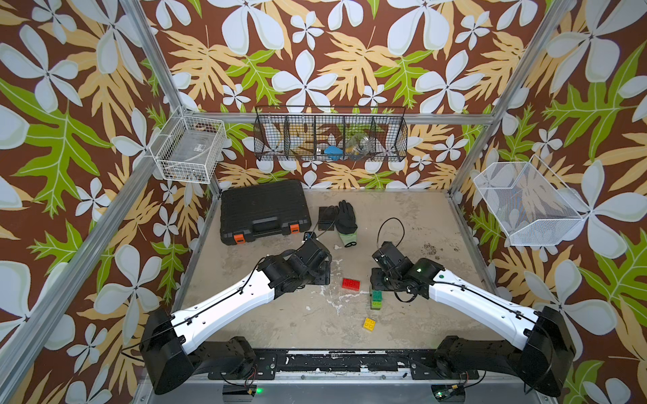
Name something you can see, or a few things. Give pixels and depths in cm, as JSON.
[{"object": "black plastic tool case", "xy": [267, 209], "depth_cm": 106.6}, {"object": "black and green glove", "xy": [346, 225], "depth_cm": 107.9}, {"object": "blue object in basket", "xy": [335, 153], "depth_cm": 95.4}, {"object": "black base rail", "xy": [414, 367], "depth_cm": 75.2}, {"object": "black wire basket", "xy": [293, 133], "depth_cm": 98.7}, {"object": "red 2x4 lego brick", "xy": [355, 285], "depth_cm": 89.7}]
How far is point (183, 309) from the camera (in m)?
0.44
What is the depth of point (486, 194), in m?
1.03
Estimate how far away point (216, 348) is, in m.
0.56
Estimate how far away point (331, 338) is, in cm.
81.3
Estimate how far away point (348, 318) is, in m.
0.85
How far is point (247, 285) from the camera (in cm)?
48.8
